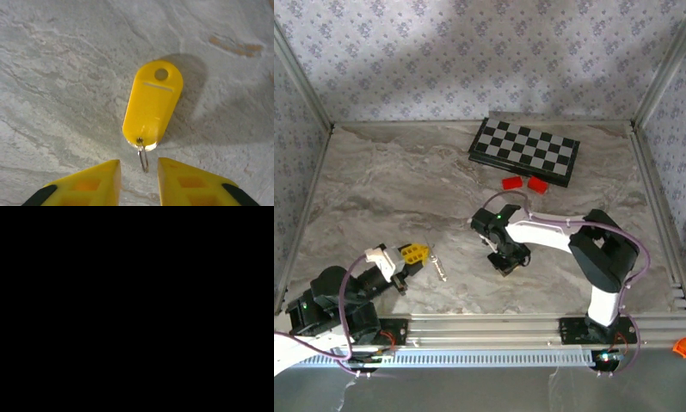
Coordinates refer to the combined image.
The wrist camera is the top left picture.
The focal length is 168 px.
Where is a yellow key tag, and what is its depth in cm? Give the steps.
Position in the image: (152, 105)
Edge pixels: (127, 104), (169, 122)
Size in the image = sqrt((169 - 127)^2 + (122 - 104)^2) = 46 px
Physical size ≈ 2.3 cm
Distance = focal length * physical size / size in the image = 168 * 2.3 / 46 = 8.4 cm
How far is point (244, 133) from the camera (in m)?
0.09
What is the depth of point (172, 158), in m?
0.11
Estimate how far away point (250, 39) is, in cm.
6.7
